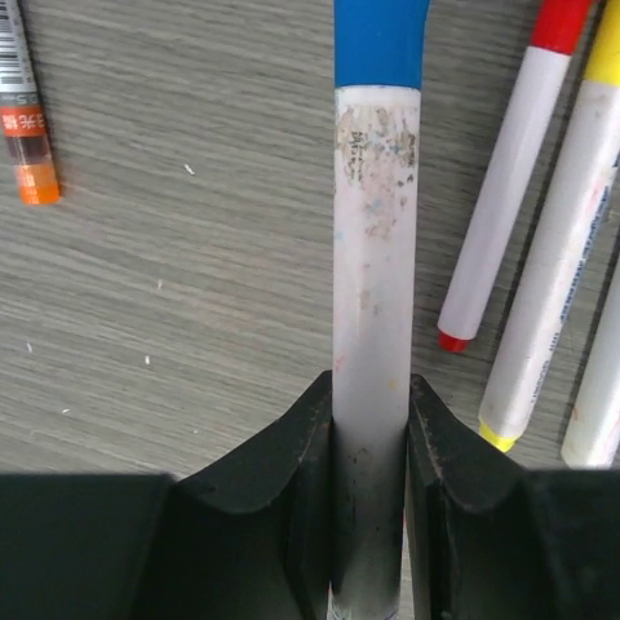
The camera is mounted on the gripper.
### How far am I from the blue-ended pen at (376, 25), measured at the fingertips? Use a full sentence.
The gap between the jaw tips and the blue-ended pen at (376, 25) is about 8.9 cm.

